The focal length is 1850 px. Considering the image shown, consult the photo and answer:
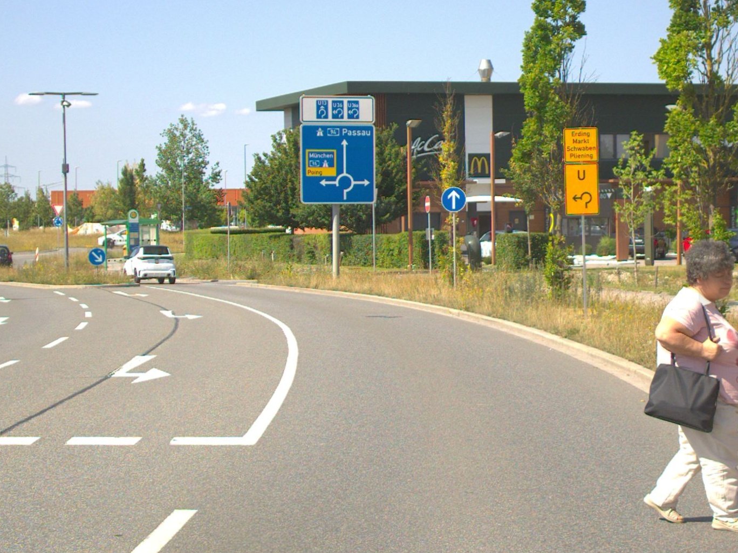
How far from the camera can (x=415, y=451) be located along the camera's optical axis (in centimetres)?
1305

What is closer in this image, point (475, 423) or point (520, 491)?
point (520, 491)

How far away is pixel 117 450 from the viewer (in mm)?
13033

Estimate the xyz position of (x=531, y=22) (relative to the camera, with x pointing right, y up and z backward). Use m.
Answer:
(2.82, 4.37, -32.05)

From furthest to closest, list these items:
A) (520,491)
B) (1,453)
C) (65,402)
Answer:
(65,402) > (1,453) > (520,491)

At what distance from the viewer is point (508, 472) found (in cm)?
1194

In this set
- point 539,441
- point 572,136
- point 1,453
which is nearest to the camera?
point 1,453

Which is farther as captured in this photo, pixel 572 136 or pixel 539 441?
pixel 572 136

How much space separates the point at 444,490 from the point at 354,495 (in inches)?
24.2

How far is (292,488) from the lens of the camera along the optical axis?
11.3 metres

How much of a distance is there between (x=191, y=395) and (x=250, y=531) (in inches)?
317

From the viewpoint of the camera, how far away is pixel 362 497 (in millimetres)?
10784

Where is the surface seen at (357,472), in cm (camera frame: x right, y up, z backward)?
(-7, -126, -1200)

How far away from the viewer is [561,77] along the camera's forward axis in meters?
34.1

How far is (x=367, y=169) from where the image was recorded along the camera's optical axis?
60.8 m

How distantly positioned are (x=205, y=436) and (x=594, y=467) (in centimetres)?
316

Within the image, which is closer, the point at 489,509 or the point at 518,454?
the point at 489,509

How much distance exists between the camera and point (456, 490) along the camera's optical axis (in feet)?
36.6

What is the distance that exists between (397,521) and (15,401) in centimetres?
800

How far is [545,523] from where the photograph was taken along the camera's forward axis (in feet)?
32.3

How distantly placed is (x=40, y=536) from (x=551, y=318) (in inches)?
842

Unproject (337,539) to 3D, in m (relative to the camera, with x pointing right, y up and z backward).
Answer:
(-0.16, -1.31, -9.25)

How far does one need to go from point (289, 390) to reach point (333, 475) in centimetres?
622
